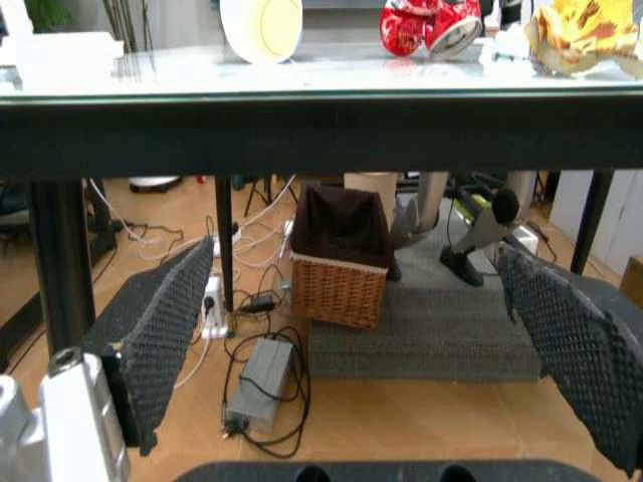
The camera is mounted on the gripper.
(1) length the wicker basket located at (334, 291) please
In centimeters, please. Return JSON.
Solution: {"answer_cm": 28.5}
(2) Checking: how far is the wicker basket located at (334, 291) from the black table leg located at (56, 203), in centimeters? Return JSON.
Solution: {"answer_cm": 79.6}
